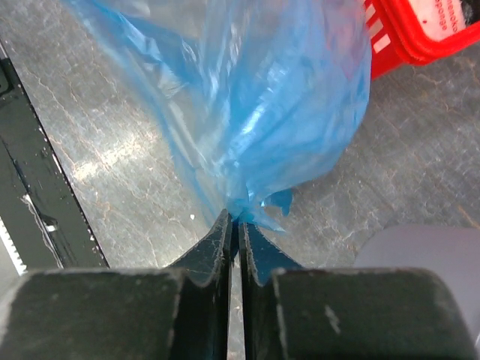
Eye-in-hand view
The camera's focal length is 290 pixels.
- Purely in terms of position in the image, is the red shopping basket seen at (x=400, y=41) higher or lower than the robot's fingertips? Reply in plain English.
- In the image, the red shopping basket seen at (x=400, y=41) appears higher than the robot's fingertips.
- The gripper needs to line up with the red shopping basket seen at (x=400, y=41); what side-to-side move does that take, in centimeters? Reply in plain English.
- The horizontal offset in the image from the tool tip to the red shopping basket seen at (x=400, y=41) is 13.4 centimeters to the right.
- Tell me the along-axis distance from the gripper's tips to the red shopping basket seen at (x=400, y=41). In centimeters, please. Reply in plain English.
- The gripper's remaining advance to be level with the red shopping basket seen at (x=400, y=41) is 15.2 centimeters.
